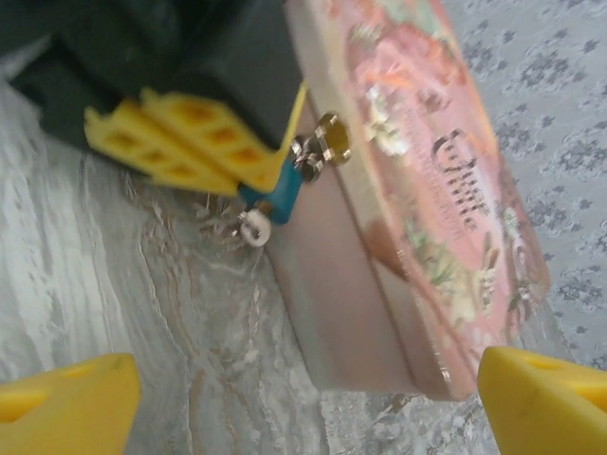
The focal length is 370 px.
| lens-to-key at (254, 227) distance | 14.1 centimetres |
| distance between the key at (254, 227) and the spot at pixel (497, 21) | 48.3 centimetres |
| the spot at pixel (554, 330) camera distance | 48.9 centimetres |
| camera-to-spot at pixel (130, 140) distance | 10.8 centimetres |
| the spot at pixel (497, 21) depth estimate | 45.7 centimetres |
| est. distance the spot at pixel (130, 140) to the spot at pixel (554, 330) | 56.5 centimetres |
